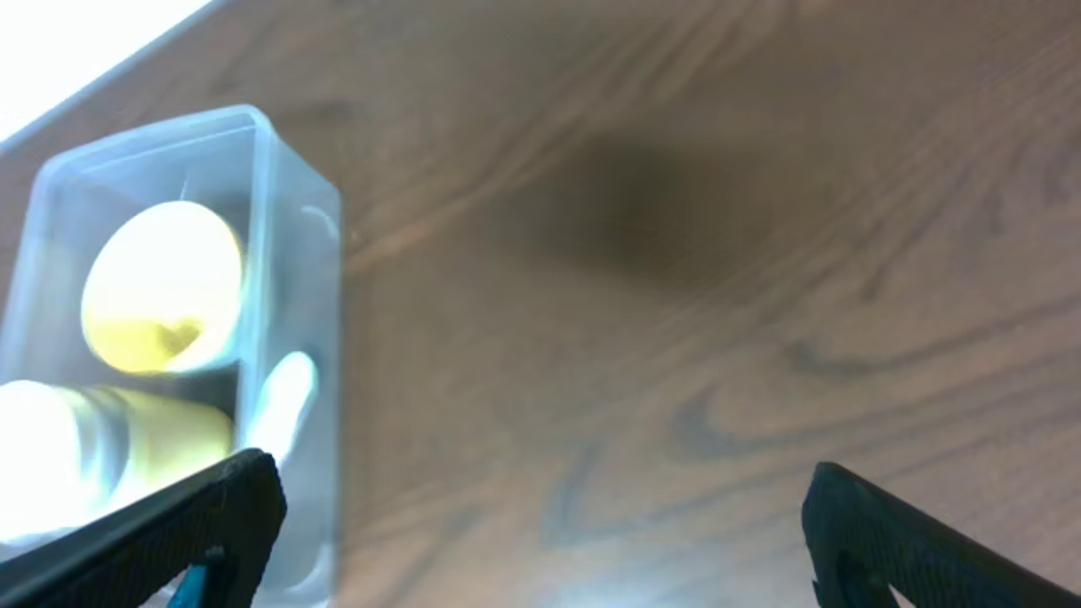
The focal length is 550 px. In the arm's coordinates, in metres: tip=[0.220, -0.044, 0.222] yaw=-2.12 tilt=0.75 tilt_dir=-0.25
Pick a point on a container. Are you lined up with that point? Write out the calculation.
Container: at (211, 159)
Spot straight below the gripper: (648, 473)
Gap right in the picture ≈ -0.265 m
Gap up in the picture ≈ 0.196 m
Picture right, in the arm's axes = (cos(yaw), sin(yaw)) = (cos(-2.12), sin(-2.12)) = (-0.522, -0.853)
Picture up, in the arm's axes = (-sin(yaw), cos(yaw)) = (0.853, -0.522)
Move = gap right * picture right + gap up * picture up = -0.265 * (-0.522, -0.853) + 0.196 * (0.853, -0.522) = (0.306, 0.124) m
New position = tip + move = (0.220, -0.044) + (0.306, 0.124) = (0.526, 0.080) m
Length of the move = sqrt(0.306^2 + 0.124^2) = 0.330 m
Lined up (within 0.02 m)? 0.330 >= 0.02, so no
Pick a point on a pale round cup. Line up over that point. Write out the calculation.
Pale round cup: at (162, 293)
Spot straight below the gripper: (648, 473)
Gap right in the picture ≈ -0.328 m
Gap up in the picture ≈ 0.119 m
Picture right, in the arm's axes = (cos(yaw), sin(yaw)) = (cos(-2.12), sin(-2.12)) = (-0.522, -0.853)
Picture up, in the arm's axes = (-sin(yaw), cos(yaw)) = (0.853, -0.522)
Move = gap right * picture right + gap up * picture up = -0.328 * (-0.522, -0.853) + 0.119 * (0.853, -0.522) = (0.273, 0.218) m
New position = tip + move = (0.220, -0.044) + (0.273, 0.218) = (0.493, 0.174) m
Length of the move = sqrt(0.273^2 + 0.218^2) = 0.349 m
Lined up already (within 0.02 m)? 0.349 >= 0.02, so no
